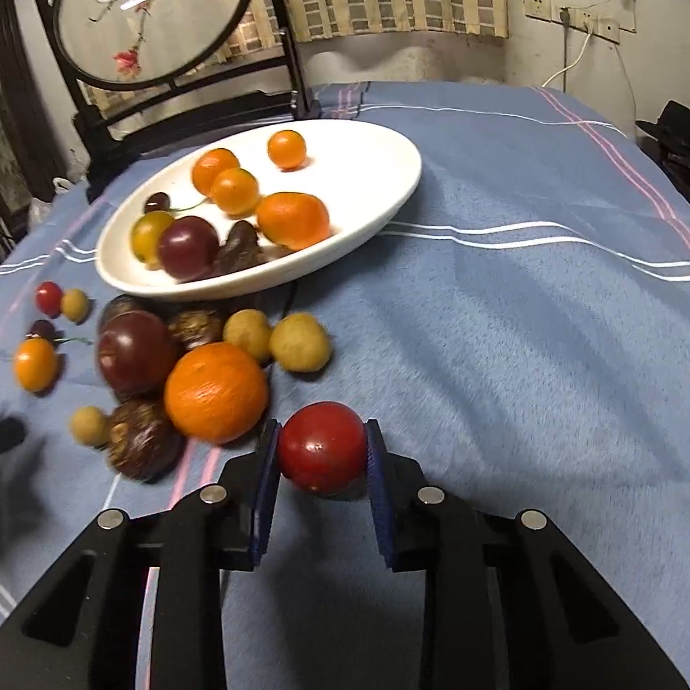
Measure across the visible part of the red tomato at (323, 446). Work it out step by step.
True size ≈ 3.1 cm
Opposite edges: (323, 401), (323, 496)
Apparent size = 496 − 401 = 95 px
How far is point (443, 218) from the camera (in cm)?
21.3
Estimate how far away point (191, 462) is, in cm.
14.1
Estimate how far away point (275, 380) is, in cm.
15.9
